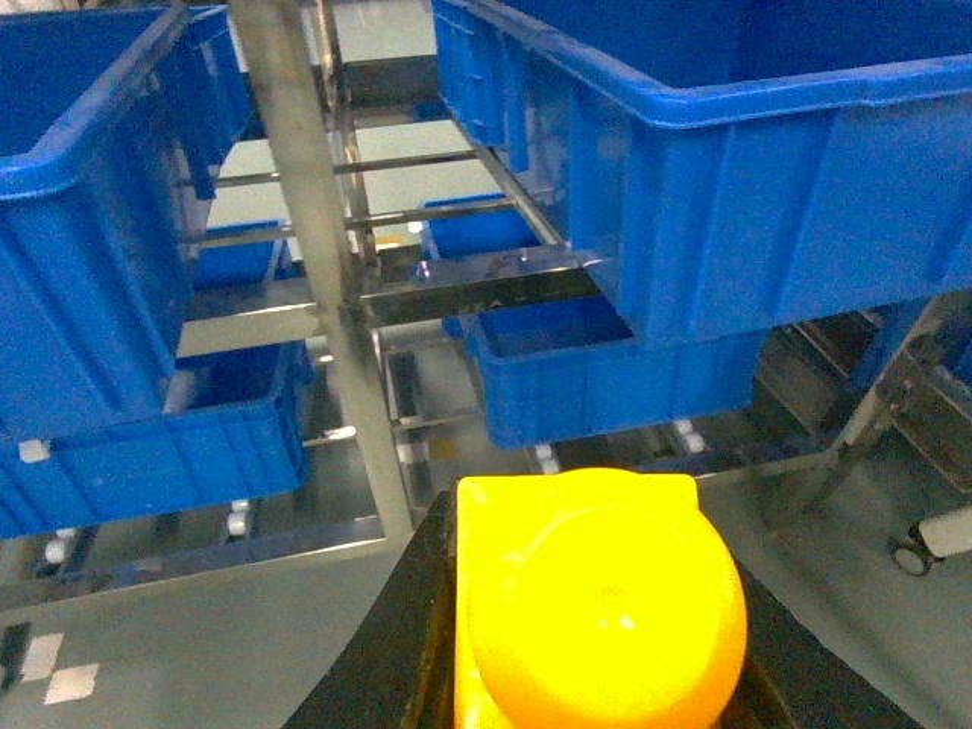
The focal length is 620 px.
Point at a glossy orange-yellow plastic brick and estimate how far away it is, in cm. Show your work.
Position in the image: (600, 615)
Edges: (456, 598), (743, 598)
Size in the image = 743 - 456 = 287 px
Actual size ≈ 3.1 cm
Distance from the camera = focal length * actual size / size in the image = 620 * 3.1 / 287 = 6.7 cm
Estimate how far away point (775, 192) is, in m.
0.362
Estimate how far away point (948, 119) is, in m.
0.350
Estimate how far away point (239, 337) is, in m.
0.510
